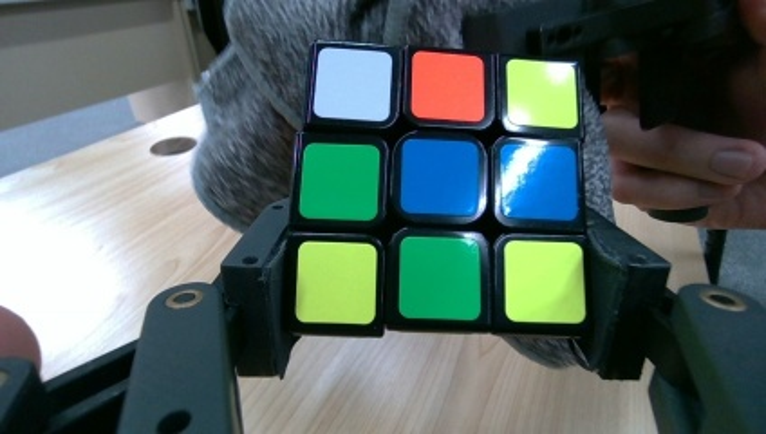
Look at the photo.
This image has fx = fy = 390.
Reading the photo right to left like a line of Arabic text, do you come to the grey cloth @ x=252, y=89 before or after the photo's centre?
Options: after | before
after

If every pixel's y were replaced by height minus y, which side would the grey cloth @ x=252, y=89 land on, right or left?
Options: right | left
left

